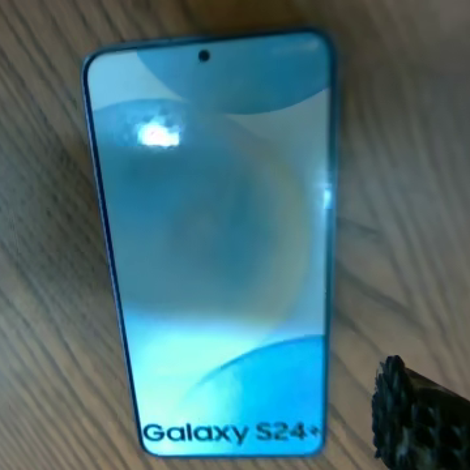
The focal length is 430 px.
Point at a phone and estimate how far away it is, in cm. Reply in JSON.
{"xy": [212, 116], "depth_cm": 13.0}
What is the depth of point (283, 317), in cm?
15.0
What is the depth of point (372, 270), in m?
0.15
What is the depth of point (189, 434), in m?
0.17
